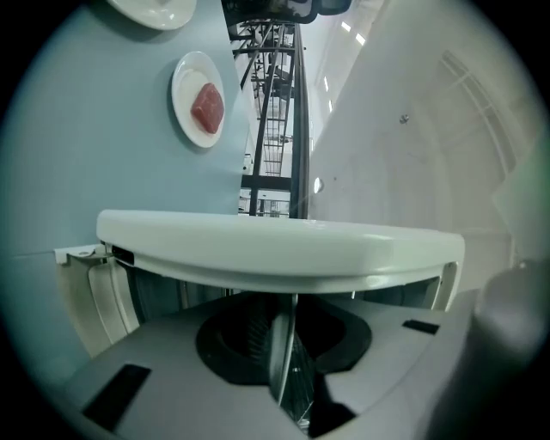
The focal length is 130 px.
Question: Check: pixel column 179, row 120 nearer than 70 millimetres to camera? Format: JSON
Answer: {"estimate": false}

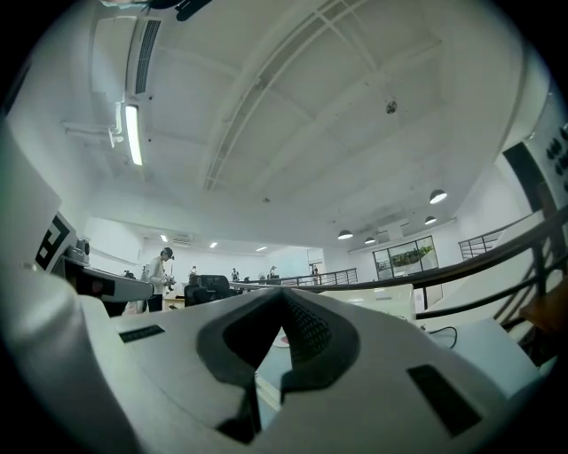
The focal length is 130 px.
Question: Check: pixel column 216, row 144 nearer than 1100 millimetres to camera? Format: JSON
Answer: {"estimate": false}

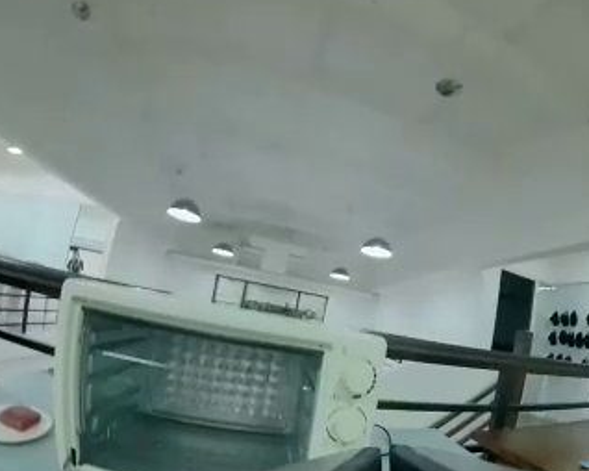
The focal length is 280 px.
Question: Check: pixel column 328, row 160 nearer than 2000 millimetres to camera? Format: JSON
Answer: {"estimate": false}

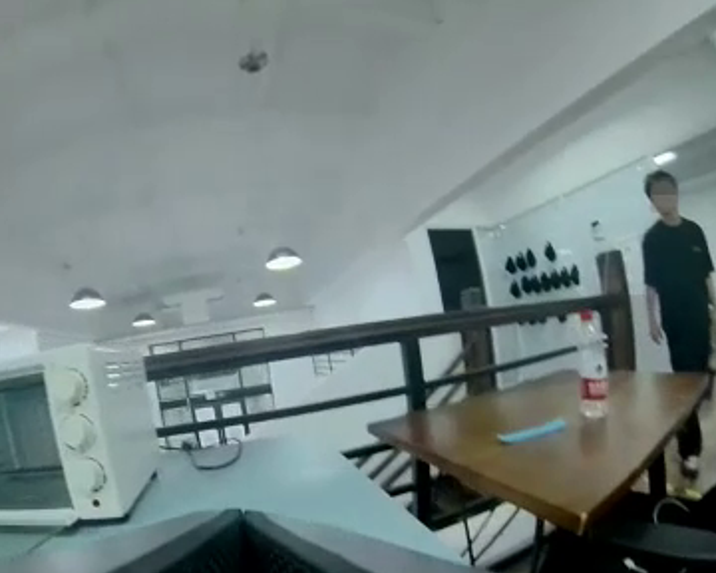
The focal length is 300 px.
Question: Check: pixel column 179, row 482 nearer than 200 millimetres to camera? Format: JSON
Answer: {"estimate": false}

